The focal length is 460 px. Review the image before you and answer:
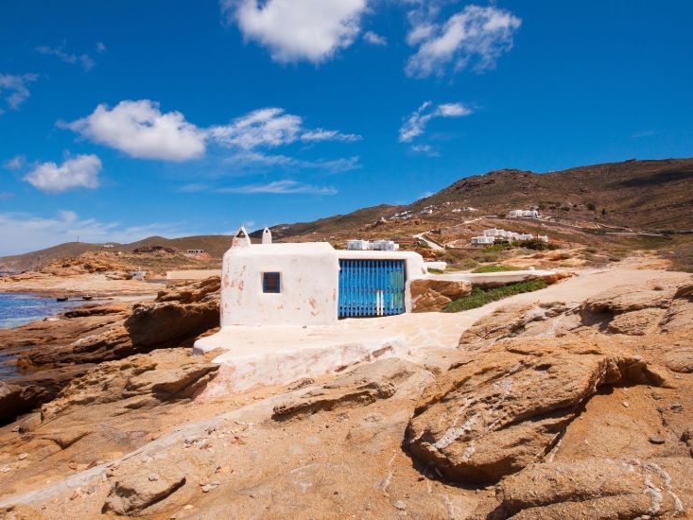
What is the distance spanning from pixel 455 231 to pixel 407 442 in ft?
169

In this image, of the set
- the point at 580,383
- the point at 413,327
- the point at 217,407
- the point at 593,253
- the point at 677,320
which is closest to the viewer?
the point at 580,383

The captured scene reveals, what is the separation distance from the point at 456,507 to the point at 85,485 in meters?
4.33

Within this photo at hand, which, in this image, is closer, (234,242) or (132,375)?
(132,375)

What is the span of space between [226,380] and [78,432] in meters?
2.60

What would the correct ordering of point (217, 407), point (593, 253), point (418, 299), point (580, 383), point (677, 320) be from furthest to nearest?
point (593, 253)
point (418, 299)
point (217, 407)
point (677, 320)
point (580, 383)

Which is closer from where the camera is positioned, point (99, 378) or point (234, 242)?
point (99, 378)

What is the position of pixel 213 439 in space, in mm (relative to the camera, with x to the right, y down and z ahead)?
(-1838, 2460, 6185)

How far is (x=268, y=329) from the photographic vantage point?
479 inches

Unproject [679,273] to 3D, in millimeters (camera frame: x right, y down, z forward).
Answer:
(9444, 396, 13689)

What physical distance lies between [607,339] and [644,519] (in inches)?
135

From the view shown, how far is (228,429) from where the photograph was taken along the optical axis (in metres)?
6.45

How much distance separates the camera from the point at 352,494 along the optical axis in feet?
14.4

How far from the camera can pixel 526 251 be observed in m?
33.2

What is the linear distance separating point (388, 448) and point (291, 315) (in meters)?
8.10

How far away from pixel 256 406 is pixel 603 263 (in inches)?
768

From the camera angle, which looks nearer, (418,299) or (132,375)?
(132,375)

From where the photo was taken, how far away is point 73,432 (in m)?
7.48

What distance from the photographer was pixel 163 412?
26.6 feet

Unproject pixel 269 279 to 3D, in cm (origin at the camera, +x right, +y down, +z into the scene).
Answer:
(-224, 57, 1316)

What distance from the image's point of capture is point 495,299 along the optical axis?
13.9m

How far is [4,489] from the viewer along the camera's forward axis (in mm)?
5837

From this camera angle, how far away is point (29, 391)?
35.0 ft
